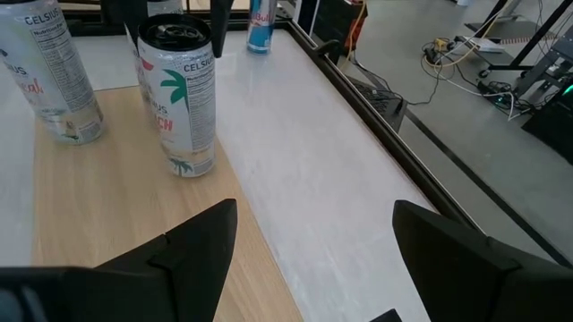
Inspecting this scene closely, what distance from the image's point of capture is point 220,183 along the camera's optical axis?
0.335 metres

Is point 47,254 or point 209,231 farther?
point 47,254

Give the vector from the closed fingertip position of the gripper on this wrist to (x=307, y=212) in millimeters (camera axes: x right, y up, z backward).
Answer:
(10, -50, -282)

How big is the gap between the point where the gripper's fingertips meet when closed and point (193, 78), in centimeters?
17.6

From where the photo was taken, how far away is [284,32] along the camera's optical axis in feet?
2.487

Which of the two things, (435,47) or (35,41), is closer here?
(35,41)

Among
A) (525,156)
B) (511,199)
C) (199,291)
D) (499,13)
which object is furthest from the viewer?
(499,13)

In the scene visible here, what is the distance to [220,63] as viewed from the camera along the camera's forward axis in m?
0.595

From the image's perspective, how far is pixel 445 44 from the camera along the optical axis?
9.618 feet

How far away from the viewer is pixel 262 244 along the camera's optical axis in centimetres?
29.7

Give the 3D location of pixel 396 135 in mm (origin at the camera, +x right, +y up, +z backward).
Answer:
(183, 47, -510)

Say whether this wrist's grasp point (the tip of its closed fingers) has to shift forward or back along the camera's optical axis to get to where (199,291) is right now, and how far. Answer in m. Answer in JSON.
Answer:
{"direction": "back", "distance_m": 0.036}

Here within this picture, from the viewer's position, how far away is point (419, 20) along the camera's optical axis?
11.930 ft

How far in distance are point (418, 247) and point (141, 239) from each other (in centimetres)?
26.6

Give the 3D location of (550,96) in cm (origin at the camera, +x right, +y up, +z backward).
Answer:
(213.8, 54.8, -237.5)

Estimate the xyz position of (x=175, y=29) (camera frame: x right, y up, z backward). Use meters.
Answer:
(-0.093, 0.105, -0.229)

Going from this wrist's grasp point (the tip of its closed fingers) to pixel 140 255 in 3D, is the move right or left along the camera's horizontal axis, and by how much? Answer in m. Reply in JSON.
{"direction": "left", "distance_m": 0.044}

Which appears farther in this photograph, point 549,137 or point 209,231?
point 549,137

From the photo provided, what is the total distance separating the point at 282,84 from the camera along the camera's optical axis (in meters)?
0.588

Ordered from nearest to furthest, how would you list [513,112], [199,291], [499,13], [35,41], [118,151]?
[199,291]
[35,41]
[118,151]
[513,112]
[499,13]

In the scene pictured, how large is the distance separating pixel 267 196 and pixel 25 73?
0.911 feet

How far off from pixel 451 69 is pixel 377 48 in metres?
0.761

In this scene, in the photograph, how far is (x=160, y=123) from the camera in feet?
0.868

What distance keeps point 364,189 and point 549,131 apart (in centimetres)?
261.7

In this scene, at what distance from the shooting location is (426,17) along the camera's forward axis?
12.221ft

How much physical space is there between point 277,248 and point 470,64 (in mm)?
3380

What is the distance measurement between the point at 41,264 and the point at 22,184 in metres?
0.152
